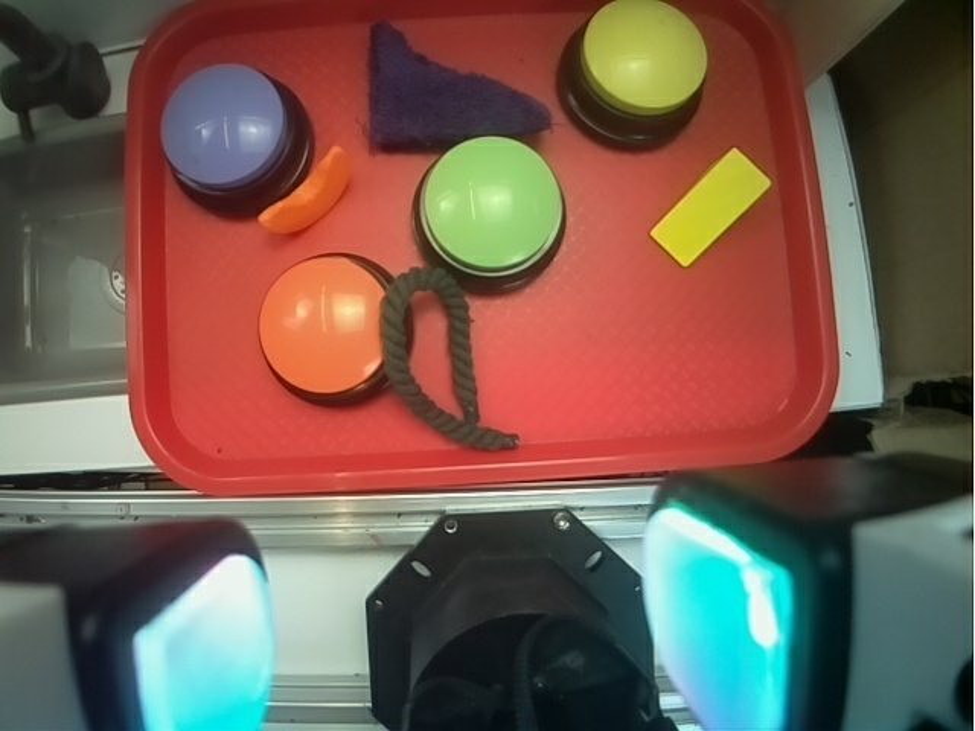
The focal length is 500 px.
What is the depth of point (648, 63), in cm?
26.2
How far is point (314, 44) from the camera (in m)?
0.298
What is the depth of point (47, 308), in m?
0.294
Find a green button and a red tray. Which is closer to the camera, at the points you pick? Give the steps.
Green button: pixel (491, 206), depth ≈ 25.8 cm
Red tray: pixel (672, 395), depth ≈ 29.0 cm
Compare the depths: 25.8 < 29.0
Closer: green button
